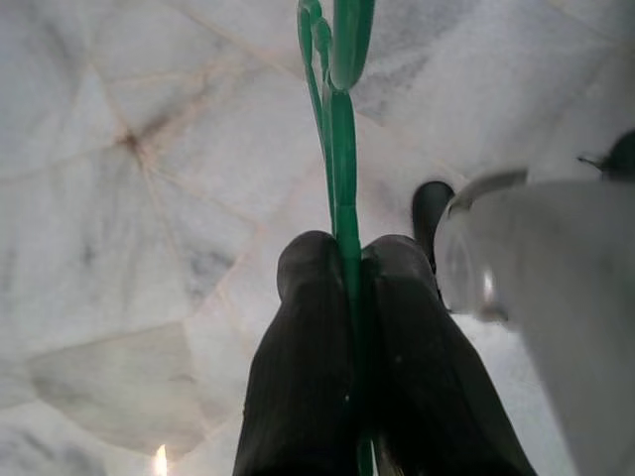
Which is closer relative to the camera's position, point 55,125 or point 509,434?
point 509,434

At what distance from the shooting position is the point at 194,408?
680 millimetres

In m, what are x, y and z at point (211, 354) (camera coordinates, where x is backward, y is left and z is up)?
(-0.672, 0.177, -0.198)

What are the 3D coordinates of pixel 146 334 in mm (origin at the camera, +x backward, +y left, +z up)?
(-680, 291, -167)

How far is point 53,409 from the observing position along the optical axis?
0.726 m

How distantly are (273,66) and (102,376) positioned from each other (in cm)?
59.9

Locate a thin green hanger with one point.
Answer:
(340,119)

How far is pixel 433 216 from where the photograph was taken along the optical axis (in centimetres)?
57.4

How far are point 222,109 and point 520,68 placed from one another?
0.436 metres

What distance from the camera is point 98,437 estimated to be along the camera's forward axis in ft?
2.323

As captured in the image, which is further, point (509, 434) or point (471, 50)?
point (471, 50)

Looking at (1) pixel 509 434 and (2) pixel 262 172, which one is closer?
(1) pixel 509 434

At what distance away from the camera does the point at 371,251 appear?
88mm

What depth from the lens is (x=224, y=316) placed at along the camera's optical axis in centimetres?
65.6

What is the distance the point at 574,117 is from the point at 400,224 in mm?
283

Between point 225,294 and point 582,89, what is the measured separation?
60.3cm

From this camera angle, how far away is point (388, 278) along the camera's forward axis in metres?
0.076

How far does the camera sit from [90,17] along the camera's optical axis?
627 millimetres
